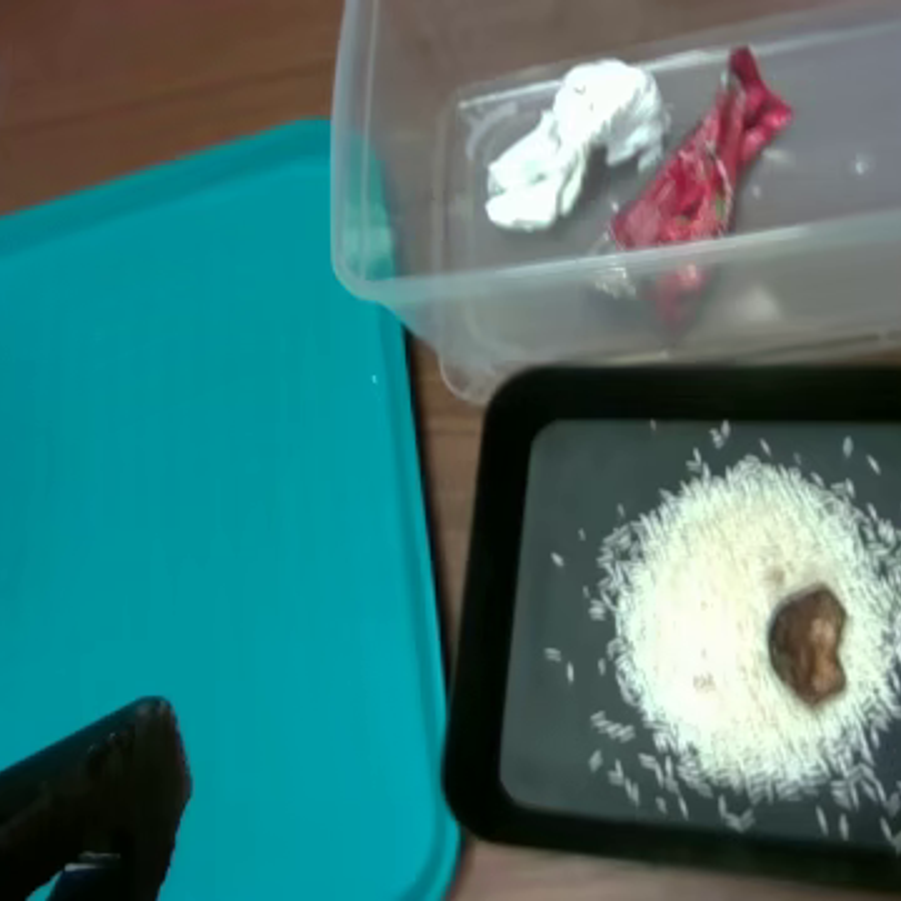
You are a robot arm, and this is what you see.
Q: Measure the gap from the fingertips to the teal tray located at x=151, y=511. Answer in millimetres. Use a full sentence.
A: From the fingertips, the distance to the teal tray comes to 379 mm.
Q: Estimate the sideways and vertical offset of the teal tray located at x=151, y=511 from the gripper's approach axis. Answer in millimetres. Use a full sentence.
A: The alignment correction needed for the teal tray located at x=151, y=511 in the gripper's frame is 213 mm left and 128 mm down.
